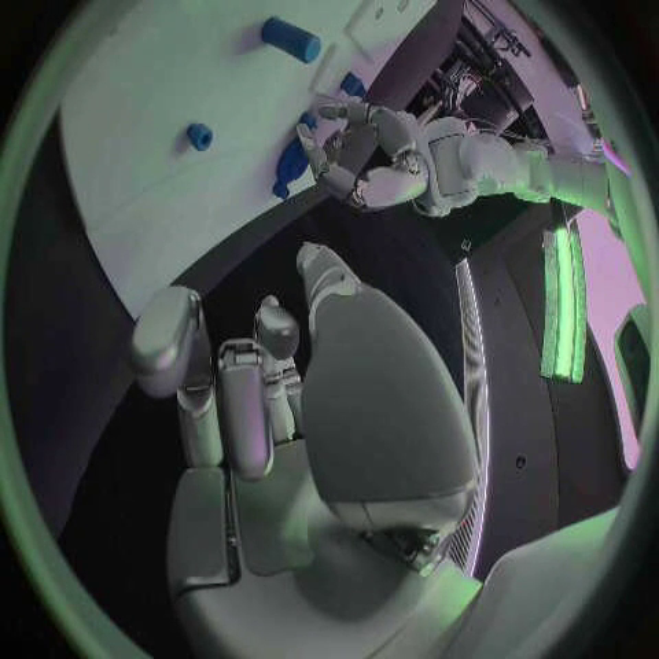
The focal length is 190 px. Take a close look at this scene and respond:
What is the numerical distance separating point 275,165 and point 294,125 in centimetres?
4.8

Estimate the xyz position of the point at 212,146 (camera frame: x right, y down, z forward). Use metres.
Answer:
(-0.086, -0.112, 0.100)

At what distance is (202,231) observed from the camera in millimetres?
162

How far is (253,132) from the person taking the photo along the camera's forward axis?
0.415 feet

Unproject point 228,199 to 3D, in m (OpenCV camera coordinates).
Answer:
(-0.104, -0.112, 0.168)

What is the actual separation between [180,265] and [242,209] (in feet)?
0.312

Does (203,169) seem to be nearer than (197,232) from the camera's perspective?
Yes

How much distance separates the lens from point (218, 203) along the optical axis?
0.518ft

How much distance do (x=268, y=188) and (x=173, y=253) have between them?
0.480ft

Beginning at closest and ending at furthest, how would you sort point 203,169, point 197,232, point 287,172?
1. point 203,169
2. point 197,232
3. point 287,172

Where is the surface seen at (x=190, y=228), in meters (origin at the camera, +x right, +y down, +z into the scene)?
(-0.130, -0.078, 0.142)

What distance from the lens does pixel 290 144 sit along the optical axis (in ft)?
0.613

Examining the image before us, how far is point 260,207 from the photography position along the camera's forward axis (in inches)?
9.52

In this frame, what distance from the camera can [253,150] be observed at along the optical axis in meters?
0.145

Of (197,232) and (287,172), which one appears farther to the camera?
(287,172)

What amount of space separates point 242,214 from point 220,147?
0.107 meters

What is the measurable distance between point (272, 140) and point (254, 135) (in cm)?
3.3

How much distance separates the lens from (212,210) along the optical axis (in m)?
0.156

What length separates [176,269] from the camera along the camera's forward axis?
158 mm

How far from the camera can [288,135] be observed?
0.170 m

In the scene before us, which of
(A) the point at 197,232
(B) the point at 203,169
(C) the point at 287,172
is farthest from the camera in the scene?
(C) the point at 287,172

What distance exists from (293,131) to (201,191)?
12.4cm
